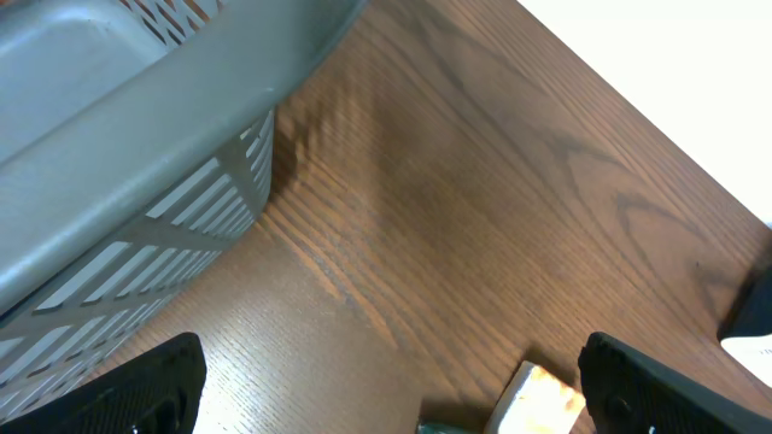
### How far left or right, up or down, and forward or back must the fingertips move to reach the grey basket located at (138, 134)? In cm, please.
left 5.0 cm, then up 5.3 cm, then forward 0.7 cm

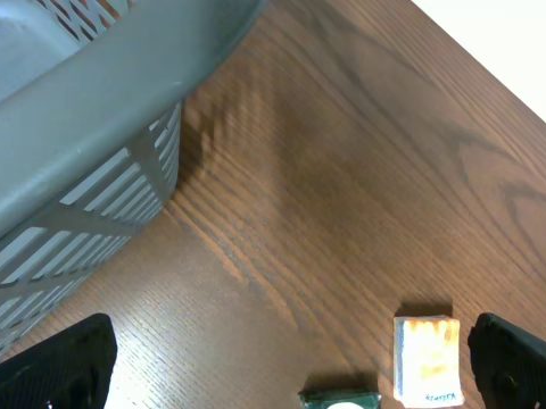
### How far left or right, up or down, and forward or back must the fingertips move to reach the grey basket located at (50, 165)? In cm, please.
left 5.1 cm, then up 4.5 cm, then forward 0.4 cm

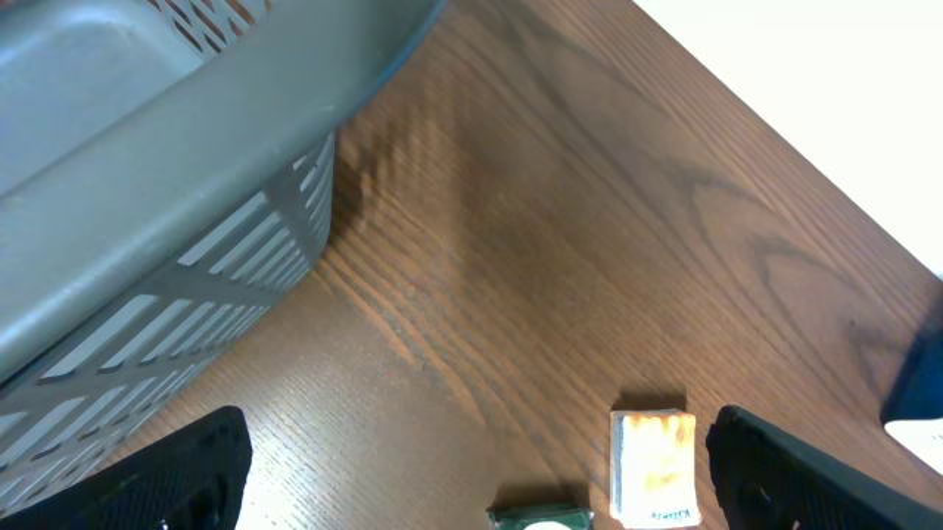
### How far left or right, up or down, and forward or back must the fingertips move to reach the grey slatted plastic basket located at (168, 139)? In cm, please.
left 5.1 cm, then up 5.6 cm, then forward 1.1 cm

